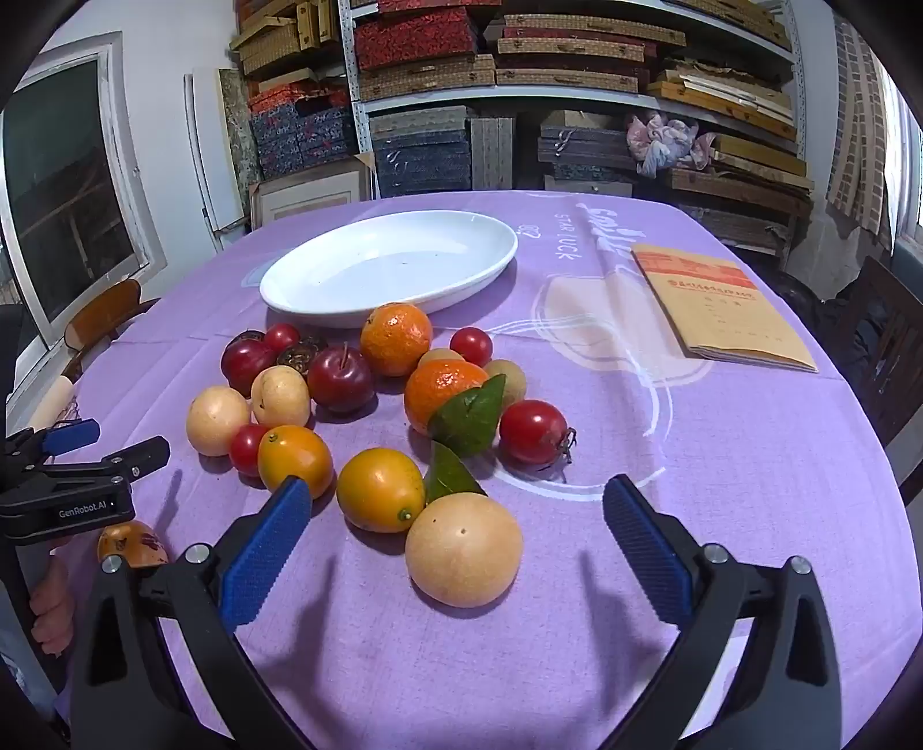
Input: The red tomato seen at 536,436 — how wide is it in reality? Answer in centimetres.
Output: 4 centimetres
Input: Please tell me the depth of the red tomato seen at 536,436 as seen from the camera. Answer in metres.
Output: 0.16 metres
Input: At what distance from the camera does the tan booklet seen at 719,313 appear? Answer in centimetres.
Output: 25 centimetres
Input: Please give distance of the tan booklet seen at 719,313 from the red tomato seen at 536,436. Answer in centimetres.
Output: 24 centimetres
